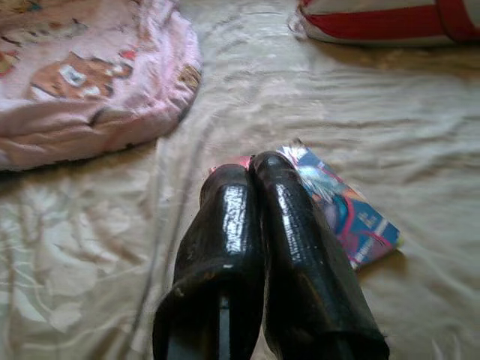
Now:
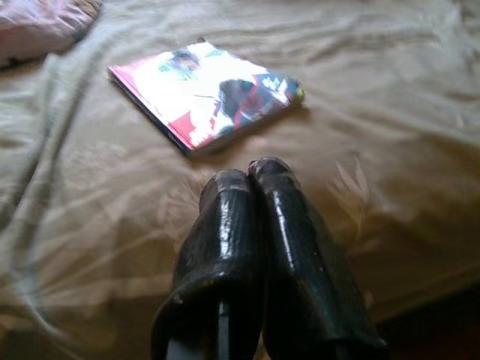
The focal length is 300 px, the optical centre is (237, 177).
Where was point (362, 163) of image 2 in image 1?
[464, 351]
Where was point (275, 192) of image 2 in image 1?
on the gripper
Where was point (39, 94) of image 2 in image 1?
[150, 191]
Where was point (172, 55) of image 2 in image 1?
hidden
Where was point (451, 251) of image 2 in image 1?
out of view
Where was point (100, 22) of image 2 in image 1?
[200, 97]
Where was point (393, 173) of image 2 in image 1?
out of view
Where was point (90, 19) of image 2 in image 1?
[192, 94]
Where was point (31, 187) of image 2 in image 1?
[144, 314]
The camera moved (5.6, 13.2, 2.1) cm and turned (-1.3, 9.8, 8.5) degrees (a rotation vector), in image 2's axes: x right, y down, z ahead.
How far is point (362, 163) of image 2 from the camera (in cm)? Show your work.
Same point in image 1: (464, 351)
Lens distortion: small
Without the rotation = (464, 351) rotated by (1.3, -9.8, -8.5) degrees = (409, 296)
Parallax in y = 296 - 163 = 133 px
Pixels from centre = 296 - 177 = 119 px
Depth = (focal length × move down - pixels from centre × move ahead) / parallax = (300 × 13.2 - 119 × 2.1) / 133 = (3960 - 249.9) / 133 = 3710.1 / 133 = 27.9 cm
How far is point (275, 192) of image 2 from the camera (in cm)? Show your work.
Same point in image 1: it moves with the camera, so can't triangulate
Depth ≈ 7.4 cm
